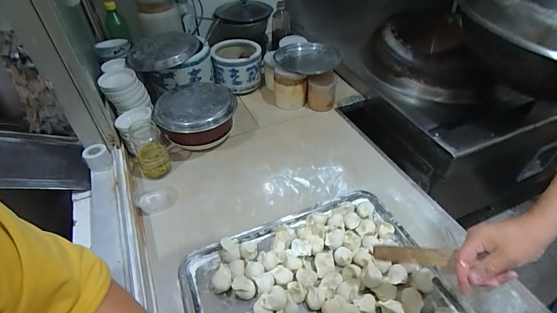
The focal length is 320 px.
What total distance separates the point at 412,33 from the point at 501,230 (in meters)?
0.980

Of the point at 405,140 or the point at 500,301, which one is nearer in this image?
the point at 500,301

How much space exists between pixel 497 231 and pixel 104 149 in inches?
29.56

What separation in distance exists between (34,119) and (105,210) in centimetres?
34.0

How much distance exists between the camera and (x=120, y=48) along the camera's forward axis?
871 millimetres

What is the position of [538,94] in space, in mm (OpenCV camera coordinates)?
(610, -146, 740)

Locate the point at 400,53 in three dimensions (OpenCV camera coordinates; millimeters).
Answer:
(403, -341, 1041)

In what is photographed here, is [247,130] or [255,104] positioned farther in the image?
[255,104]

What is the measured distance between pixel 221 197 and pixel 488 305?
1.772ft

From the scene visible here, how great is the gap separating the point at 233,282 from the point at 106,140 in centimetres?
44.6

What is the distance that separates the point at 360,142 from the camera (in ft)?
2.734

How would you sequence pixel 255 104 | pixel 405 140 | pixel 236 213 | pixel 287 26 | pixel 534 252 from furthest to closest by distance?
1. pixel 287 26
2. pixel 255 104
3. pixel 405 140
4. pixel 236 213
5. pixel 534 252

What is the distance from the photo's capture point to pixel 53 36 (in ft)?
1.827

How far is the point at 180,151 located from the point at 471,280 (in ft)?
2.193

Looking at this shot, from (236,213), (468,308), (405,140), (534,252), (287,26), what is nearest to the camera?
(534,252)

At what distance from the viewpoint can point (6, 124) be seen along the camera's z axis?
74.7cm

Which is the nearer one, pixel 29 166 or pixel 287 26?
pixel 29 166

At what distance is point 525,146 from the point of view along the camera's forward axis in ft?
2.846

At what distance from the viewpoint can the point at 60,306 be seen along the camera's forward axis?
0.283 meters

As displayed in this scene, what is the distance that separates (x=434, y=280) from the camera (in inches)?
21.80

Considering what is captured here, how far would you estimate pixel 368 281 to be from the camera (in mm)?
547

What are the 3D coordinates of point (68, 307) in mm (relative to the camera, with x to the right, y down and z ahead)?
(-192, 138, 288)

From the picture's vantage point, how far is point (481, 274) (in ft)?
1.370
